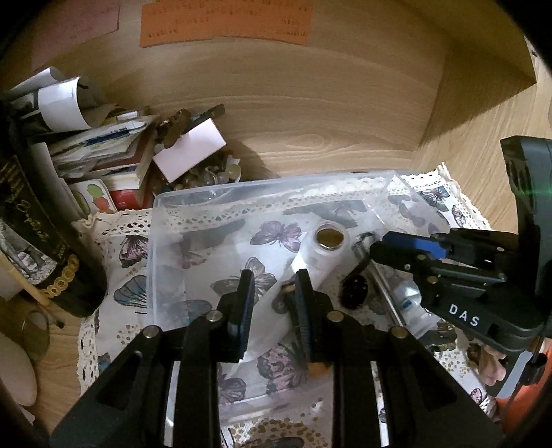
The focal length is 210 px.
Would you say pixel (341, 107) is behind pixel (199, 53), depth-wise, from the camera's view?
=> yes
Would you say pixel (420, 92) is behind pixel (146, 83), depth-wise, from the camera's view?
=> yes
Would you say pixel (439, 116) is behind pixel (178, 100), depth-wise, from the camera's view?
=> yes
I'm wondering how far pixel (439, 116) is from pixel (341, 107). In cm, please. Number only.
=> 24.7
Estimate the real-world distance between pixel (146, 83) and pixel (420, 92). In cm, please. Number only.
=> 45.6
